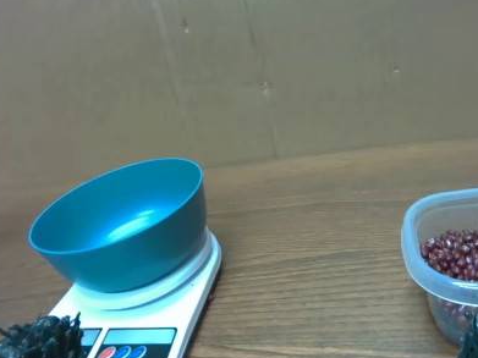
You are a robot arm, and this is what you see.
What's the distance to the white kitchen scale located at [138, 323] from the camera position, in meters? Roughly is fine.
0.34 m.

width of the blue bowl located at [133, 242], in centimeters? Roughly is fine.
14 cm.

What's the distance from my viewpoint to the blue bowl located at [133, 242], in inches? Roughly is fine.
12 in.

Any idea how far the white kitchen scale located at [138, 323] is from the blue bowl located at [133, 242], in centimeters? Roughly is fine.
8 cm.

